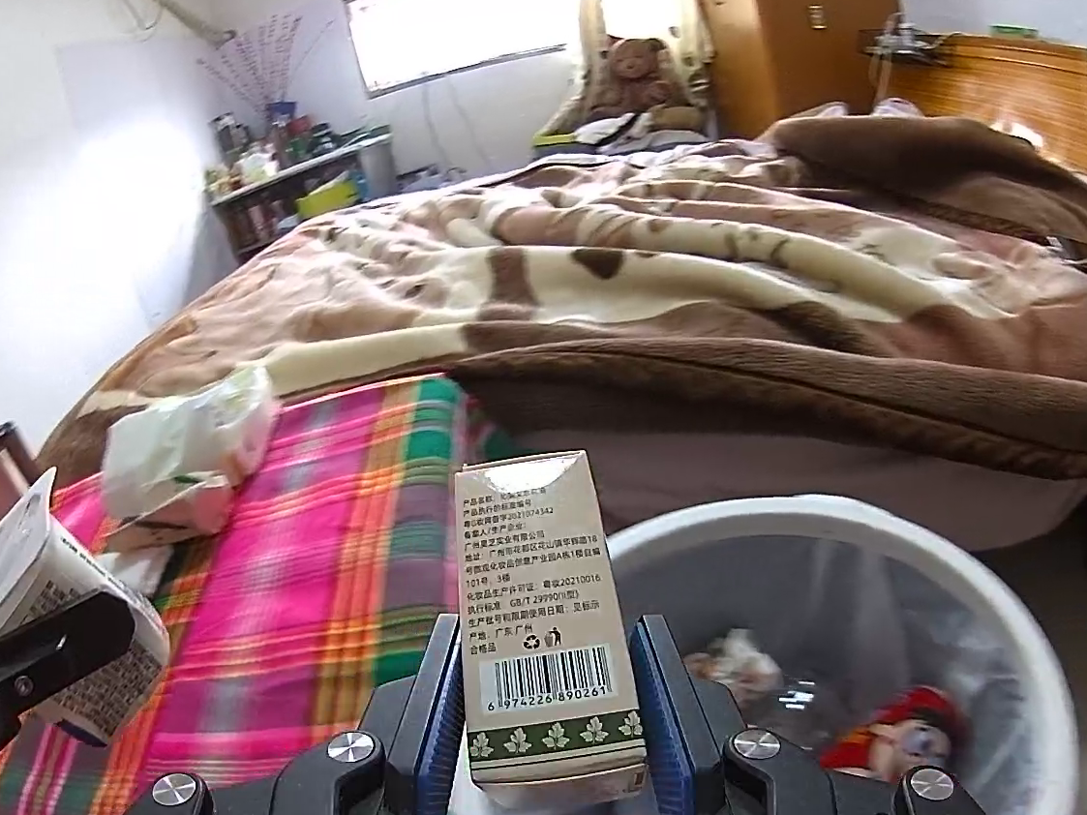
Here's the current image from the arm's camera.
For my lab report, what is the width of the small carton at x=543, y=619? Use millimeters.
29 mm
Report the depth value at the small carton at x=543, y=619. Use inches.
4.2 in
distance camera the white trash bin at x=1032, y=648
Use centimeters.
17.3 cm
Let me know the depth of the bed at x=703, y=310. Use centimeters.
58.1 cm
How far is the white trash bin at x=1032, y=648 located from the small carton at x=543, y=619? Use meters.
0.212 m
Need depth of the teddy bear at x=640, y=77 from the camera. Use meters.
2.003 m
